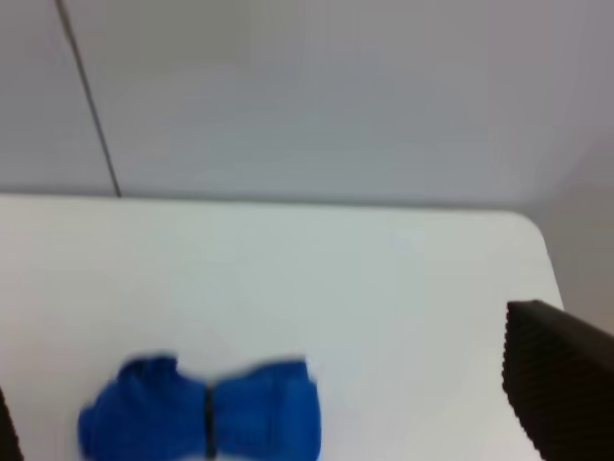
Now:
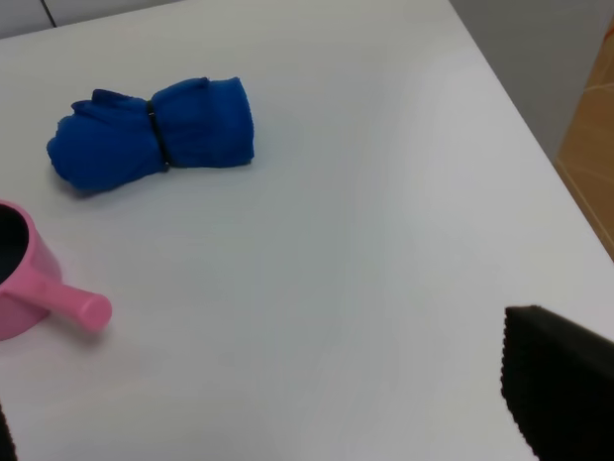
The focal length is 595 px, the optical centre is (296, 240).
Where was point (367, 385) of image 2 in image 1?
out of view
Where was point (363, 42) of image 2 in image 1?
[413, 346]
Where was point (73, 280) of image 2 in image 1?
out of view
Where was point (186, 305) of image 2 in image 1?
out of view
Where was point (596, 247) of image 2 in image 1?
out of view
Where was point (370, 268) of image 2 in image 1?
out of view
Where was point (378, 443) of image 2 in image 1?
out of view
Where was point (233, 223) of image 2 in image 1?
out of view
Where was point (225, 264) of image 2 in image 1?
out of view
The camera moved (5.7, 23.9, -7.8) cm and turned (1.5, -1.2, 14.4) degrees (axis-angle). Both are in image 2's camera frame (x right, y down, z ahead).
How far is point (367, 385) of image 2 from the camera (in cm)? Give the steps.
Match in image 1: out of view, so can't triangulate
Estimated depth ≈ 32.8 cm
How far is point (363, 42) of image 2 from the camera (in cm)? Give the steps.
Match in image 1: (413, 346)
Lens distortion: small
Without the rotation = (413, 346) rotated by (-1.5, 1.2, -14.4) degrees = (451, 328)
Shift in y = 328 - 42 = 286 px
Pixels from centre = 328 - 240 = 88 px
Depth = (focal length · move down - pixels from centre · move ahead) / shift = (595 · 23.9 - 88 · (-7.8)) / 286 = (14220.5 - (-686.4)) / 286 = 14906.9 / 286 = 52.1 cm
